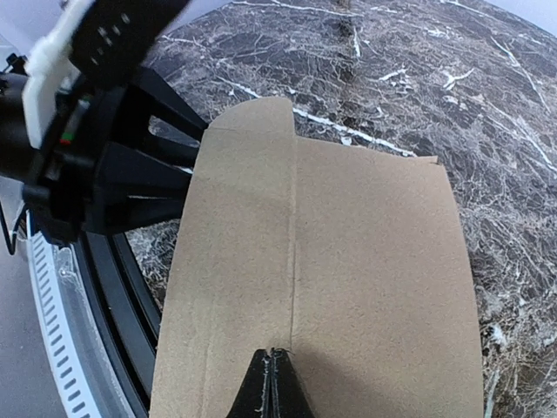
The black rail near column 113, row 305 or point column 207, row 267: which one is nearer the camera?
It looks like point column 207, row 267 is nearer.

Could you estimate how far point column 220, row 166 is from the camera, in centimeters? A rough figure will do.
I'd estimate 14 centimeters.

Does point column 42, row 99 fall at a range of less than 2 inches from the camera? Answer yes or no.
no

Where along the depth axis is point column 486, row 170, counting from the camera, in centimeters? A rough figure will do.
It's about 20 centimeters away.

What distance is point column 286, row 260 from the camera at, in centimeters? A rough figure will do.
Roughly 12 centimeters from the viewpoint.

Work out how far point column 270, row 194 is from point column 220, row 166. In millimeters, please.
Just about 30 millimeters.

